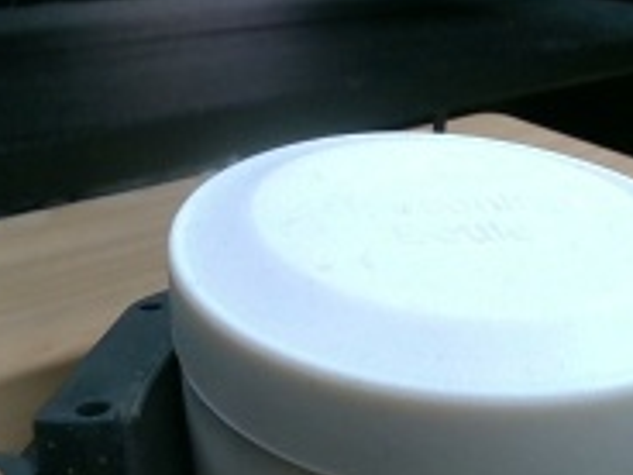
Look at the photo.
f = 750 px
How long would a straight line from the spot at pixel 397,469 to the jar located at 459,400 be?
About 0.8 cm.
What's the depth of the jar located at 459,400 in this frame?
About 5.7 cm.
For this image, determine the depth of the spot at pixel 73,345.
The depth is 40.5 cm.
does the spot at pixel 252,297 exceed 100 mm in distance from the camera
no
